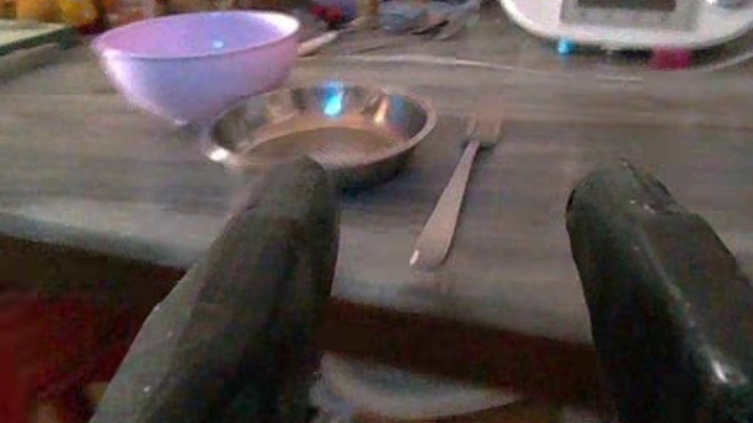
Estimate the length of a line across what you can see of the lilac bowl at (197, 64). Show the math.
Physical size ≈ 12.1 cm
Opposite edges: (113, 82), (296, 45)
Size in the image = √((296 - 113)² + (82 - 45)²) = 187 px
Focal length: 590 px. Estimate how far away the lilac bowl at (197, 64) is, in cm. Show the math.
Depth = focal length · physical size / size in the image = 590 · 12.1 / 187 = 38.2 cm
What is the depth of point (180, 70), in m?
0.362
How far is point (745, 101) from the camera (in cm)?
47.3
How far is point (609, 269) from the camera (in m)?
0.080
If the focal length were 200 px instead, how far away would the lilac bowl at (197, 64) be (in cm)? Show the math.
Depth = focal length · physical size / size in the image = 200 · 12.1 / 187 = 12.9 cm
